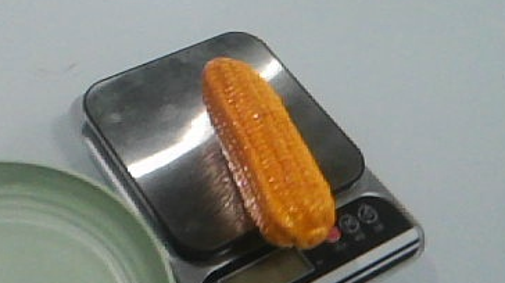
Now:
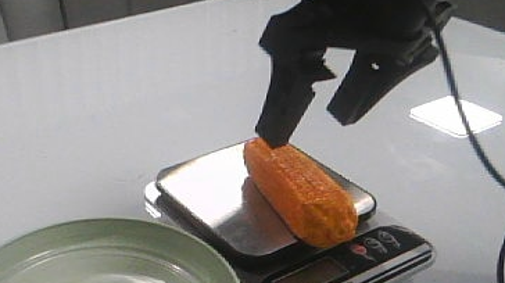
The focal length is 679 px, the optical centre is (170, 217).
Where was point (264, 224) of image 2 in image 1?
[217, 199]
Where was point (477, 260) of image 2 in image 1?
[471, 237]
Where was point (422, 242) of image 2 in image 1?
[411, 224]
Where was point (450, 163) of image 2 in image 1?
[466, 71]
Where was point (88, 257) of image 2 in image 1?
out of view
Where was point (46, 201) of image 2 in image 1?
out of view
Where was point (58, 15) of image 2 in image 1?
out of view
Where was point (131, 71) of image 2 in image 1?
out of view
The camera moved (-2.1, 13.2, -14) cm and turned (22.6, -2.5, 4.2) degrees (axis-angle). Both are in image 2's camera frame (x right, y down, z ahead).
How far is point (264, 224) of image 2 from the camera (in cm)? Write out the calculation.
Same point in image 1: (217, 199)
Lens distortion: small
Without the rotation = (217, 199) rotated by (-22.6, 2.5, -4.2) degrees = (260, 474)
Disparity in y = 474 - 224 = 250 px
Pixels from centre = 474 - 217 = 257 px
Depth = (focal length * move down - pixels from centre * move ahead) / disparity = (679 * 13.2 - 257 * (-14)) / 250 = (8962.8 - (-3598)) / 250 = 12560.8 / 250 = 50.2 cm
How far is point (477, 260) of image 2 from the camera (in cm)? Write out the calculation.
Same point in image 1: (471, 237)
Lens distortion: small
Without the rotation = (471, 237) rotated by (-22.6, 2.5, -4.2) degrees = (548, 500)
Disparity in y = 500 - 260 = 240 px
Pixels from centre = 500 - 217 = 283 px
Depth = (focal length * move down - pixels from centre * move ahead) / disparity = (679 * 13.2 - 283 * (-14)) / 240 = (8962.8 - (-3962)) / 240 = 12924.8 / 240 = 53.9 cm
